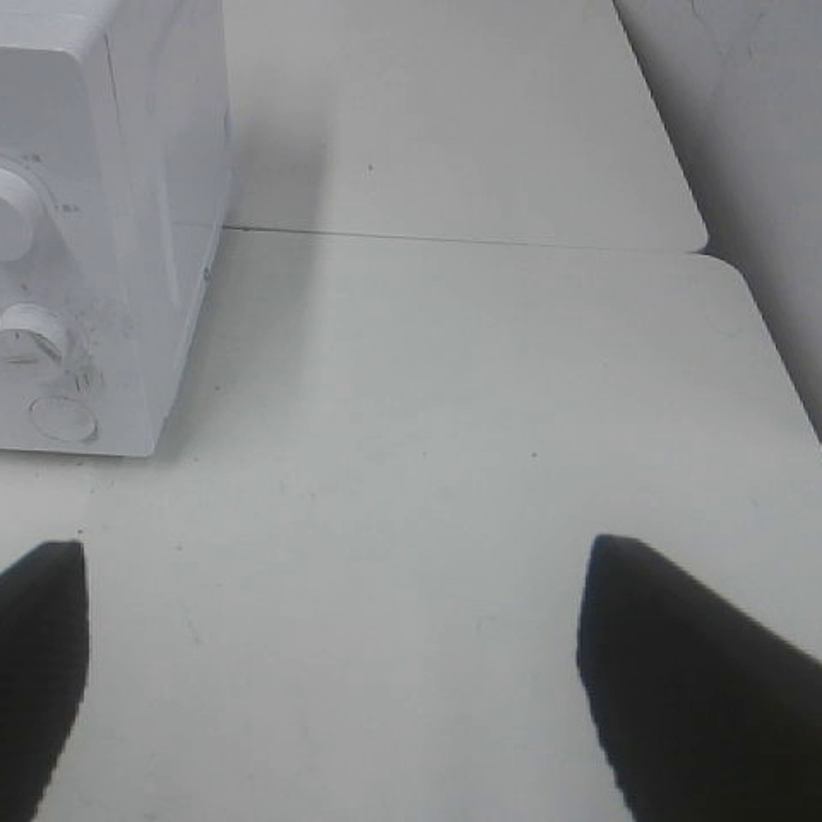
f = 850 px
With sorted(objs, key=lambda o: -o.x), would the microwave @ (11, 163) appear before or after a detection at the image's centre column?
After

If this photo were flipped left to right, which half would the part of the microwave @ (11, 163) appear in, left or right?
Right

